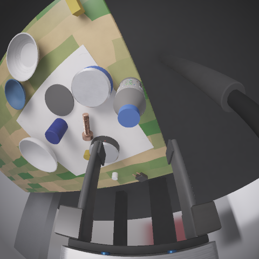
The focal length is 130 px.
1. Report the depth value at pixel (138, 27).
82.3 centimetres
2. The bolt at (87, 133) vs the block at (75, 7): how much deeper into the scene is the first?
17.3 centimetres
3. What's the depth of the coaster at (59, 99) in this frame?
28.0 centimetres
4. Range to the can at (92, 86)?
23.1 centimetres
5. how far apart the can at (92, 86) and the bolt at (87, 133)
13.0 centimetres
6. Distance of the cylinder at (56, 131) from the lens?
28.0 centimetres
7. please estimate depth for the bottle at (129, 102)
17.6 centimetres
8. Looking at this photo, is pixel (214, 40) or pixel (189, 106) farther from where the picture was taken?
pixel (189, 106)
